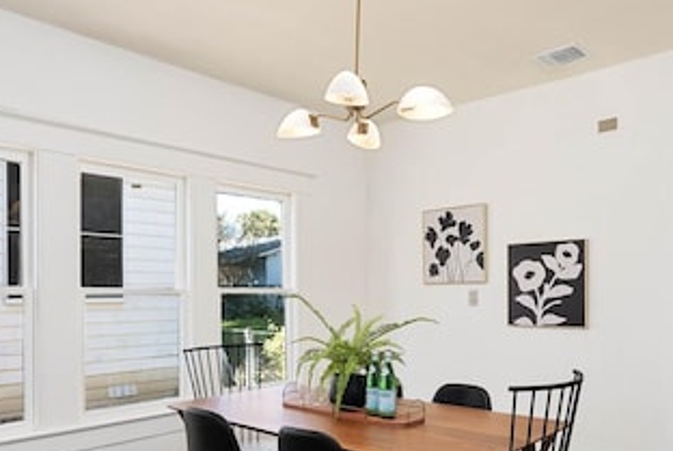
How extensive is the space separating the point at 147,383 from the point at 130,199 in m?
1.23

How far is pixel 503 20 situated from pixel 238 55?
1712 mm

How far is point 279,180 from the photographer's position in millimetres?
4933

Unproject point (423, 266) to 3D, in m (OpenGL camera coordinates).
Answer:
(0.77, -0.37, -5.13)

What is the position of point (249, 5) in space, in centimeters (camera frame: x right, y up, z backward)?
(-44, 115, -347)

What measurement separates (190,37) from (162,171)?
0.89 m

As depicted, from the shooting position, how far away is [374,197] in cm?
562

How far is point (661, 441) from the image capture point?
3548mm

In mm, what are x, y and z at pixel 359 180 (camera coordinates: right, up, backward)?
(236, 386, -5617)

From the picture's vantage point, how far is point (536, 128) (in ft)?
14.7

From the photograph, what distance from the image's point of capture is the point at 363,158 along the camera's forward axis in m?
5.70

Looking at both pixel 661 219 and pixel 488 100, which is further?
pixel 488 100

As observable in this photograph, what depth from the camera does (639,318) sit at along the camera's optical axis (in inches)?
148

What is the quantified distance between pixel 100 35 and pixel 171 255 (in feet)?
4.68

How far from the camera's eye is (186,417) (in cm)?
267

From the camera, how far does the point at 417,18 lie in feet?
11.5

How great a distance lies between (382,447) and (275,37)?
2623mm

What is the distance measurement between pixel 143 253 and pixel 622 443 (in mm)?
3478

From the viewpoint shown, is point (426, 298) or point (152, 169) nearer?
point (152, 169)

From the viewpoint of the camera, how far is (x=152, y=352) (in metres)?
4.19
